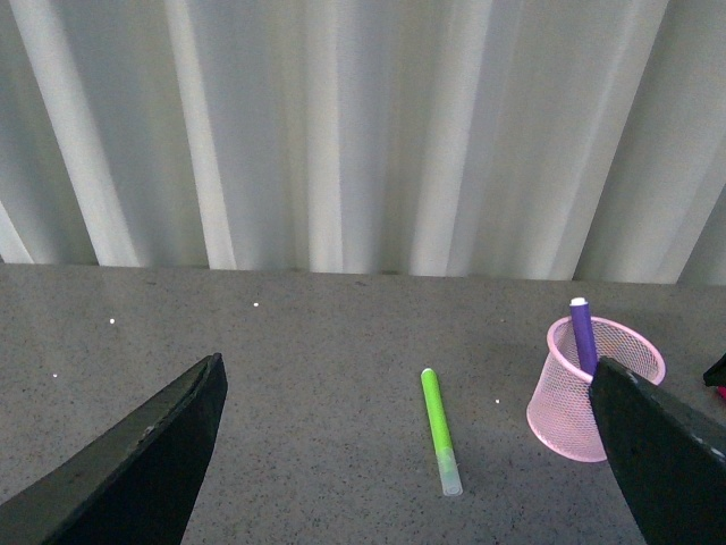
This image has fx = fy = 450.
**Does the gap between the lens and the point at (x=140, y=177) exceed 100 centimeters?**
no

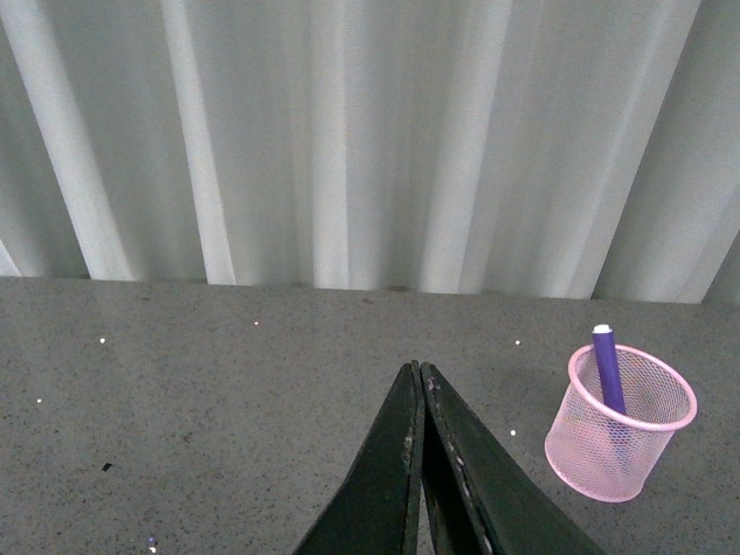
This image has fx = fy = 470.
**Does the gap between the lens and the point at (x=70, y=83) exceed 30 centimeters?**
yes

